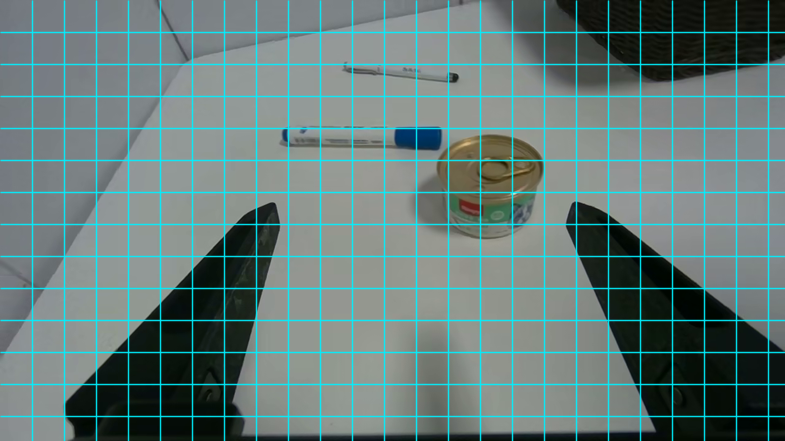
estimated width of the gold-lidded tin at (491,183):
6.0 cm
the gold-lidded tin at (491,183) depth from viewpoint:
24.0 cm
